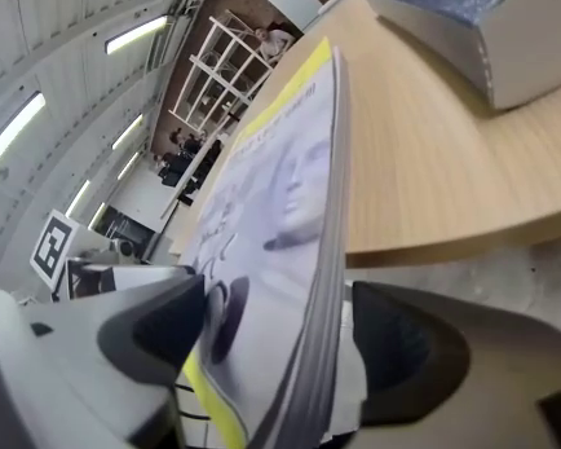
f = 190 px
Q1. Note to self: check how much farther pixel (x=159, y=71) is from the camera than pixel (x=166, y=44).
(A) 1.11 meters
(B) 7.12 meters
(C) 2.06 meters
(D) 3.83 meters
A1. A

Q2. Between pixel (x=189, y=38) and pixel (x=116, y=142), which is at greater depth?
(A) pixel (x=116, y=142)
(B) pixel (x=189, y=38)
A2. A

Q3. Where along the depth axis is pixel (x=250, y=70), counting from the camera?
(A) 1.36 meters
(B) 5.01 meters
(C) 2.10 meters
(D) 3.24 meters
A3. D

